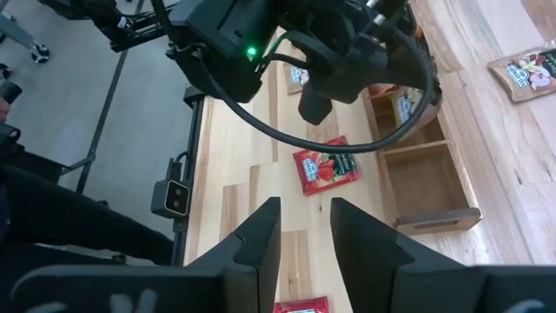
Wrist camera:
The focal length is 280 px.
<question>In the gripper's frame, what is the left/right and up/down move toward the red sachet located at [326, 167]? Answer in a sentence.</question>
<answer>It's 5.1 cm to the right and 8.6 cm down in the gripper's frame.</answer>
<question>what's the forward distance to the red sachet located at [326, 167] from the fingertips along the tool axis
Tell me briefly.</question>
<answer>Estimated 24.9 cm.</answer>
